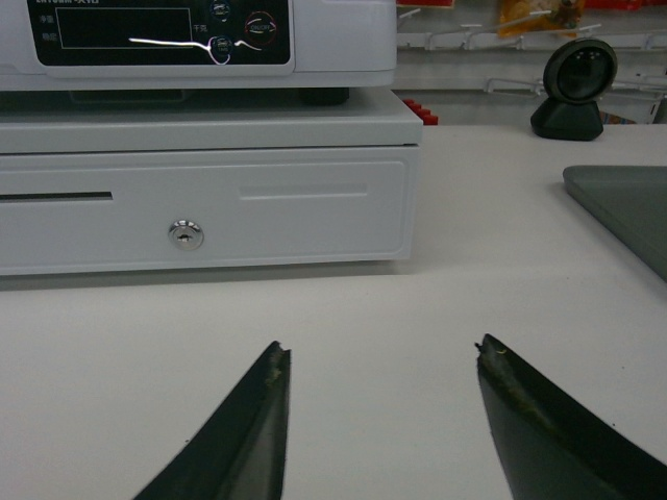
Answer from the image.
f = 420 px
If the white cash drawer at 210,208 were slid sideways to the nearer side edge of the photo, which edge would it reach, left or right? left
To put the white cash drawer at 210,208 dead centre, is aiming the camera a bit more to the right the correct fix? no
